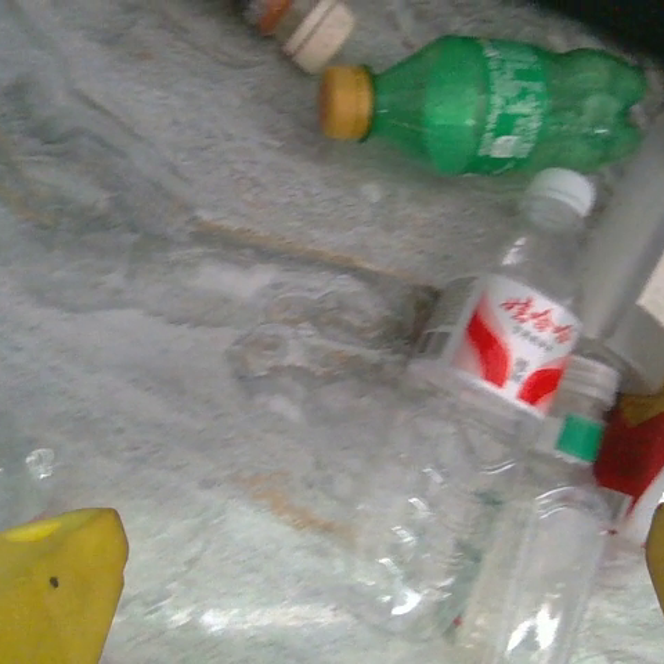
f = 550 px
Query: What's the green bottle at [490, 107]'s width (cm)?
Result: 5.6
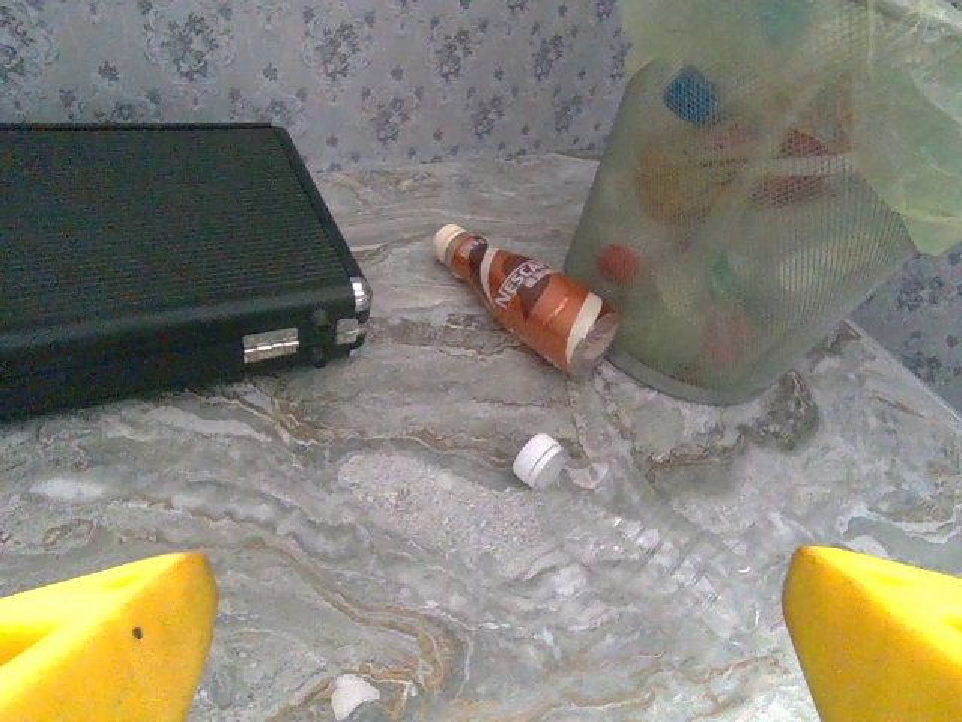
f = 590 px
Query: What's the orange-brown bottle at [556, 316]'s width (cm)?
Result: 5.3
